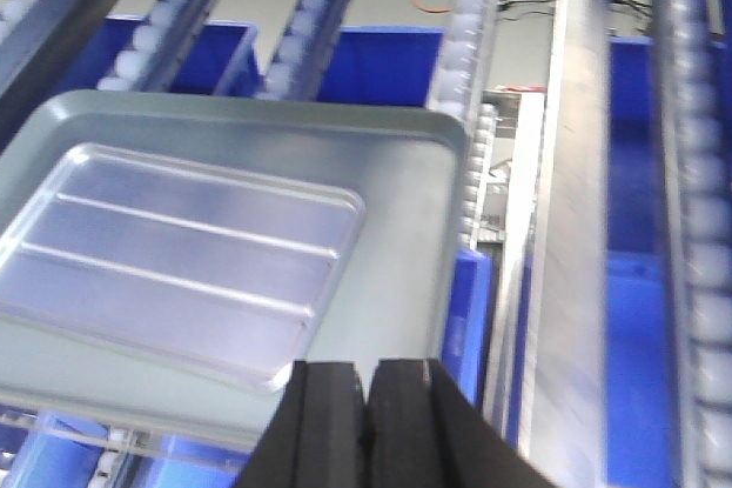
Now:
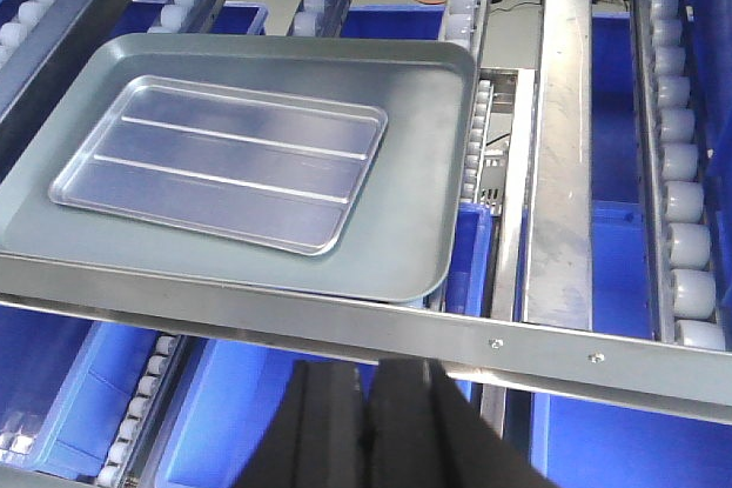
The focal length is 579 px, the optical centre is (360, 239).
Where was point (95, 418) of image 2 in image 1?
[60, 480]
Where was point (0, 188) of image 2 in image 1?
out of view
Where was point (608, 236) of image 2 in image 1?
[617, 290]
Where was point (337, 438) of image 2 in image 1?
on the gripper
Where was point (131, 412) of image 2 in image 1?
[100, 470]
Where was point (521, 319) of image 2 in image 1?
out of view
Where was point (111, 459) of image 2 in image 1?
out of view
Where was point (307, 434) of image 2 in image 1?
on the gripper
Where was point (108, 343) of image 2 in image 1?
hidden
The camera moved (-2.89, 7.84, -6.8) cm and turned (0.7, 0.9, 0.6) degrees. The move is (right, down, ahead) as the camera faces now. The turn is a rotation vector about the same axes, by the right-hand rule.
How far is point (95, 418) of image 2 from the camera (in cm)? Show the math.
Match in image 1: (60, 480)
Lens distortion: small
Corrected for the turn = (60, 480) rotated by (-0.7, -0.9, -0.6) degrees = (49, 494)
Disparity in y = 494 - 418 = 76 px
Pixels from centre = 494 - 239 = 255 px
Depth = (focal length · move down - pixels from centre · move ahead) / disparity = (579 · 7.84 - 255 · (-6.8)) / 76 = (4539.36 - (-1734)) / 76 = 6273.36 / 76 = 82.5 cm
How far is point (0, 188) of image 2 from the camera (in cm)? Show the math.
Match in image 1: out of view, so can't triangulate
Depth ≈ 46.6 cm
